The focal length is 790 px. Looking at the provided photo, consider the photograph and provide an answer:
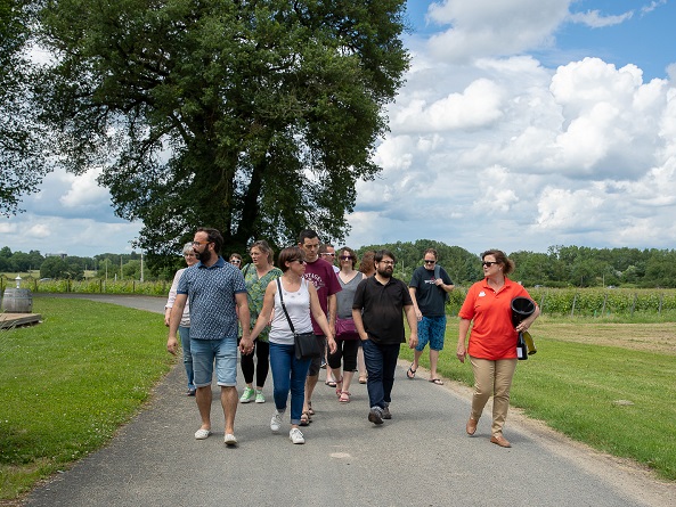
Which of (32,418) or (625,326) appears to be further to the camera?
(625,326)

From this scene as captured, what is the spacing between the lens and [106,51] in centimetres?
3223

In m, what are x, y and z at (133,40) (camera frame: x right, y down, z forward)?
(-8.27, -8.66, 32.70)

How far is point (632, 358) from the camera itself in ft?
69.2

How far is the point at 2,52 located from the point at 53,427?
3179 centimetres

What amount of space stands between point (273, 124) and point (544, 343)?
574 inches

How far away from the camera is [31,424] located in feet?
26.3

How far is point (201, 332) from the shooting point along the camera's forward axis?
7.54 meters

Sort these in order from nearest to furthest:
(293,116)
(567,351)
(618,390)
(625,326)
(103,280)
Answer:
(618,390), (567,351), (293,116), (625,326), (103,280)

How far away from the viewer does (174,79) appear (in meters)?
33.1

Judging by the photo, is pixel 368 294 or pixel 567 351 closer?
pixel 368 294

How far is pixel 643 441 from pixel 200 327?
4656 mm

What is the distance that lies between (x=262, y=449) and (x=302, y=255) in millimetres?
1912

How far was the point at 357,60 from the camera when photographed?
32.2 metres

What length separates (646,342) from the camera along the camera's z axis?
28463 mm

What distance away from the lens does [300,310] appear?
7.94m

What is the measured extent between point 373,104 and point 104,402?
83.5 feet

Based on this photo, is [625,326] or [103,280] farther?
[103,280]

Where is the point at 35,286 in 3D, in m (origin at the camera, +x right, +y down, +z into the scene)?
(-19.26, 2.11, 51.81)

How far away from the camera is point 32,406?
9.11 m

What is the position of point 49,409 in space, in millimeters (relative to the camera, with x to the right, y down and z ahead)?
(-3182, 1727, 8956)

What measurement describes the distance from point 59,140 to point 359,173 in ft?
47.4

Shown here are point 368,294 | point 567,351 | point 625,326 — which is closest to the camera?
point 368,294
